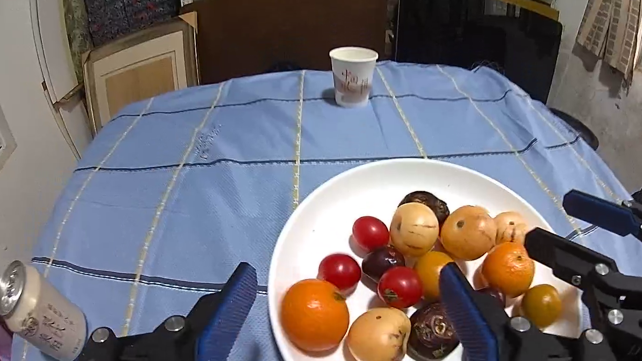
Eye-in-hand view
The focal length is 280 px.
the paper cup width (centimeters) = 6
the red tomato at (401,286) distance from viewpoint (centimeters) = 17
